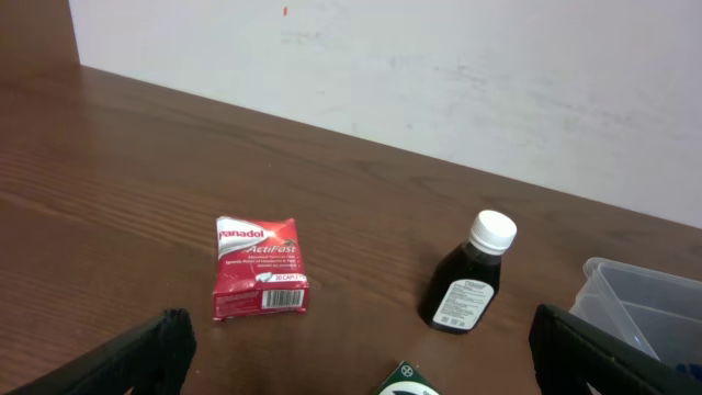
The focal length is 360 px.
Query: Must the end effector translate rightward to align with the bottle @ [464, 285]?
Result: Yes.
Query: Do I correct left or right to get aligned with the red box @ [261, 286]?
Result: Left.
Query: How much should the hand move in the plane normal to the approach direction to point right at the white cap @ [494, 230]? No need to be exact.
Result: 10 cm right, then 6 cm down.
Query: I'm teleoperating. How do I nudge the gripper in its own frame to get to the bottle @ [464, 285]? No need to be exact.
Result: 9 cm right, then 11 cm down, then 15 cm forward.
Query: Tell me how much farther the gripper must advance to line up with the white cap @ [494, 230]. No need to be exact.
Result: Around 15 cm.
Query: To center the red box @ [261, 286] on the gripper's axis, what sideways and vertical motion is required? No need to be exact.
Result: 7 cm left, then 10 cm down.
